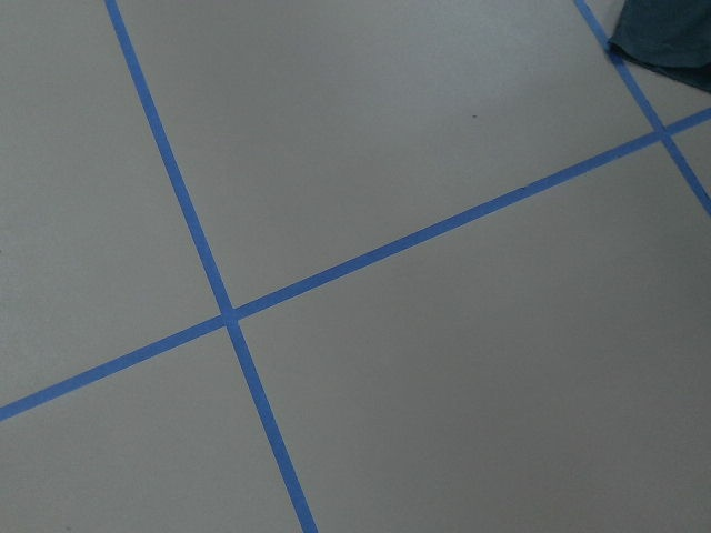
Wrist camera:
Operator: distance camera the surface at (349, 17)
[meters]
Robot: approximately 0.477 m
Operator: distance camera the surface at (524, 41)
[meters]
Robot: approximately 0.471 m
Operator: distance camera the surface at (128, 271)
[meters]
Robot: approximately 0.423 m
